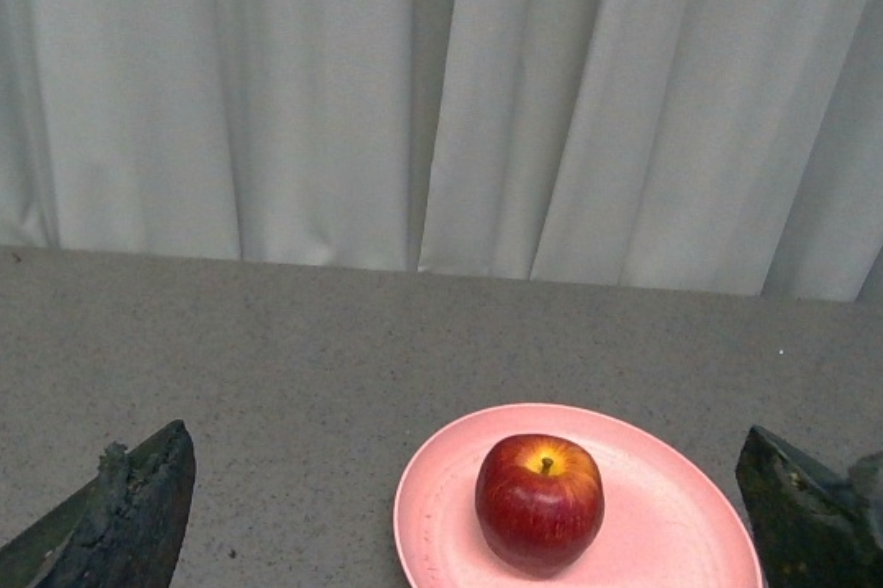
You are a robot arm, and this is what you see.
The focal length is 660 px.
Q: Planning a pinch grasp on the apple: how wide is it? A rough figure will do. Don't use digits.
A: Seven centimetres.
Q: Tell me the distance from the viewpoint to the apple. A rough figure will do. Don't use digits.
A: Thirty-seven centimetres.
